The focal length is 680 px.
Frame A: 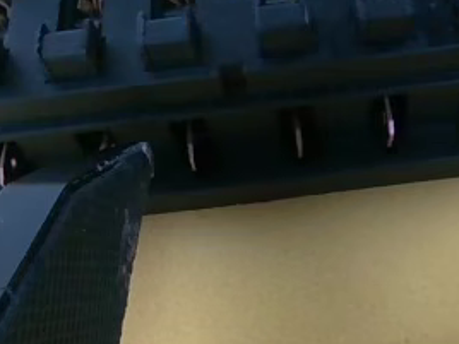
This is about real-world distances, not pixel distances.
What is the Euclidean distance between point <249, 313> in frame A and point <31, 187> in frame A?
The estimated distance from point <31, 187> in frame A to point <249, 313> in frame A is 4.4cm.

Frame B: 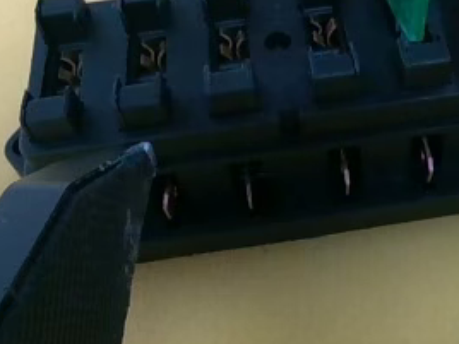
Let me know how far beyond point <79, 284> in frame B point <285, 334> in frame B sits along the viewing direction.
The extra depth of point <285, 334> in frame B over point <79, 284> in frame B is 4.0cm.

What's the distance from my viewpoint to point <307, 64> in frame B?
Looking through the camera, point <307, 64> in frame B is about 11.4cm away.

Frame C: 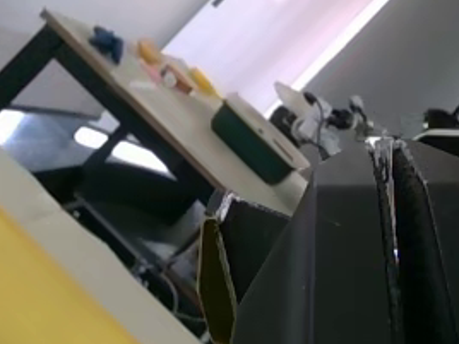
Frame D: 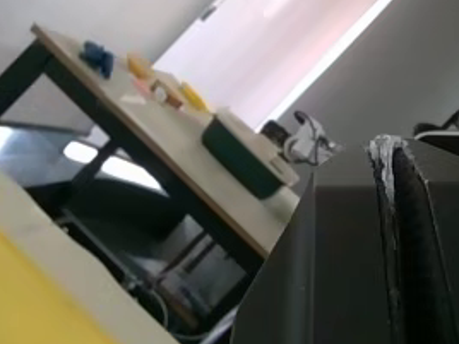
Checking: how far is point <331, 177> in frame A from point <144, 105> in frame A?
From point <331, 177> in frame A to point <144, 105> in frame A it is 3.2cm.

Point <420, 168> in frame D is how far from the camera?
Point <420, 168> in frame D appears at a camera distance of 8.1cm.

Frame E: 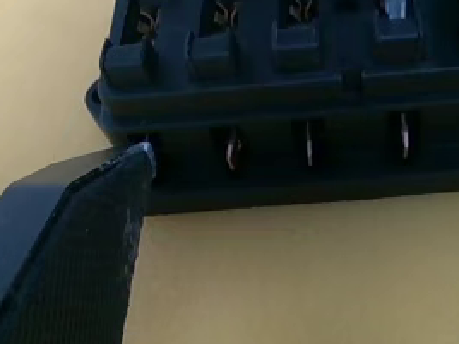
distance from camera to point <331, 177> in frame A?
By my estimate, point <331, 177> in frame A is 11.0cm from the camera.

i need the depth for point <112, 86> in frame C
Point <112, 86> in frame C has a depth from the camera of 144.1cm.

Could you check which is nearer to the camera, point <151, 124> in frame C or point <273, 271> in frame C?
Of point <151, 124> in frame C and point <273, 271> in frame C, the camera is closer to point <273, 271> in frame C.

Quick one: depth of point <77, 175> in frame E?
The estimated depth of point <77, 175> in frame E from the camera is 8.3cm.

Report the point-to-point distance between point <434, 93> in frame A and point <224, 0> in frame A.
The distance of point <434, 93> in frame A from point <224, 0> in frame A is about 3.5cm.

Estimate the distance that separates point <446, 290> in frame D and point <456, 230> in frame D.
Point <446, 290> in frame D and point <456, 230> in frame D are 0.8cm apart.

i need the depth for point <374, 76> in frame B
In camera coordinates, point <374, 76> in frame B has a depth of 10.9cm.

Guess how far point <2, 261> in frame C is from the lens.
The depth of point <2, 261> in frame C is 51.9cm.

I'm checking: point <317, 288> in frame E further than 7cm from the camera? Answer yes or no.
Yes

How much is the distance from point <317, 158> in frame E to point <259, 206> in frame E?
Between point <317, 158> in frame E and point <259, 206> in frame E, the distance is 1.5cm.

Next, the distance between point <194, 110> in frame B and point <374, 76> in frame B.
A straight line from point <194, 110> in frame B to point <374, 76> in frame B would be 3.0cm long.

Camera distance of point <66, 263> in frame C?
The image puts point <66, 263> in frame C at a depth of 60.3cm.

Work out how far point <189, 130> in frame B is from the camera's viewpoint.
The camera sees point <189, 130> in frame B at a depth of 11.1cm.

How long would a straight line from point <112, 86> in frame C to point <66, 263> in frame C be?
The 3D distance between point <112, 86> in frame C and point <66, 263> in frame C comes to 88.3cm.

